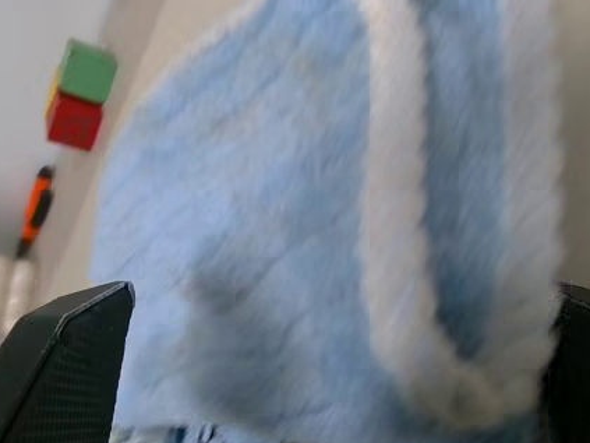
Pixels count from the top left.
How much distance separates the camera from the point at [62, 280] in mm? 488 mm
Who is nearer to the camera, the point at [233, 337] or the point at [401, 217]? the point at [401, 217]
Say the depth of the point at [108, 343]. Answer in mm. 86 mm
